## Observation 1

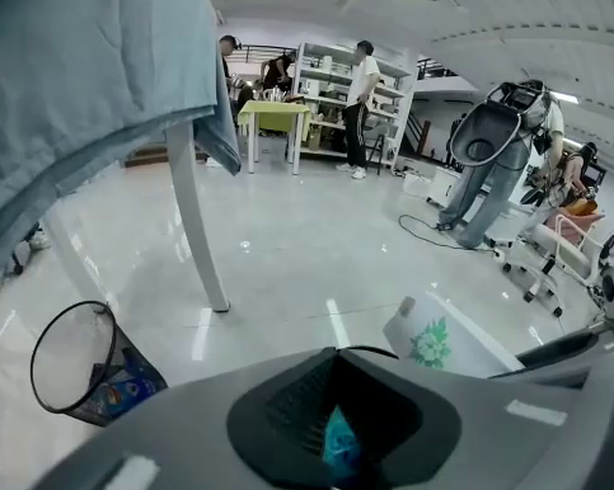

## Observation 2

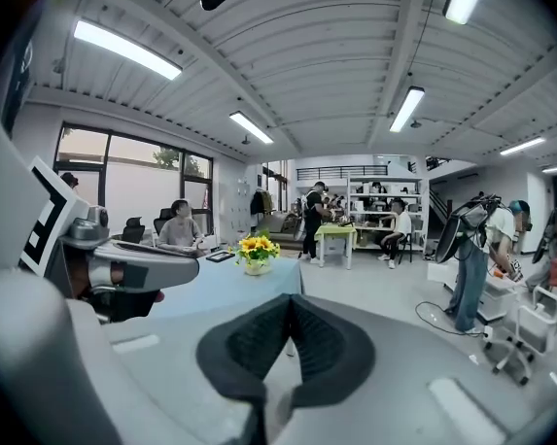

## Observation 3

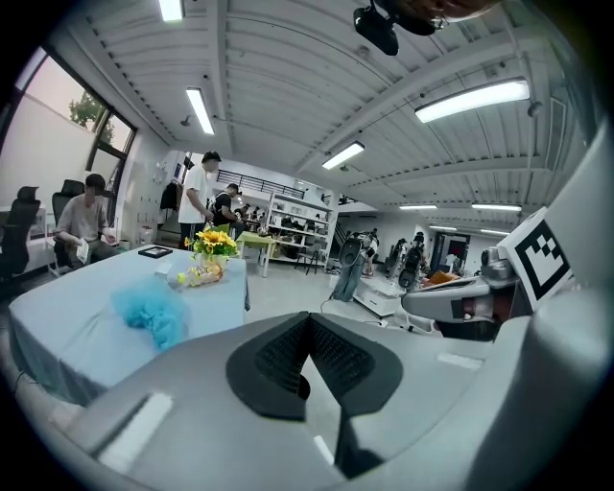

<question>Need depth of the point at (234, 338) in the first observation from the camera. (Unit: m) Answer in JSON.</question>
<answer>{"answer_m": 0.534}</answer>
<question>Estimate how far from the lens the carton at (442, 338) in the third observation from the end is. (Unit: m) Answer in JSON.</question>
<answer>{"answer_m": 0.118}</answer>
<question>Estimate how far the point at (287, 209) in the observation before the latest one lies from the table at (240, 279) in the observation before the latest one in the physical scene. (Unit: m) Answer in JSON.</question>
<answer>{"answer_m": 5.268}</answer>
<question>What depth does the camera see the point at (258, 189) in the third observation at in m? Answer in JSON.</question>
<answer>{"answer_m": 5.353}</answer>
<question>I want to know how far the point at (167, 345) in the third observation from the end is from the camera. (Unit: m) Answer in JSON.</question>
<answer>{"answer_m": 0.480}</answer>
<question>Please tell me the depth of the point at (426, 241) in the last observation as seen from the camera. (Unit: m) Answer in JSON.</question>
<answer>{"answer_m": 4.932}</answer>
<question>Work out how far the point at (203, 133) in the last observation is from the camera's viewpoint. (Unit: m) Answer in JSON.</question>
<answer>{"answer_m": 2.608}</answer>
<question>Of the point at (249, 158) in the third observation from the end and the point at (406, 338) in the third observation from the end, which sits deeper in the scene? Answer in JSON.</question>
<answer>{"answer": "point at (249, 158) in the third observation from the end"}</answer>
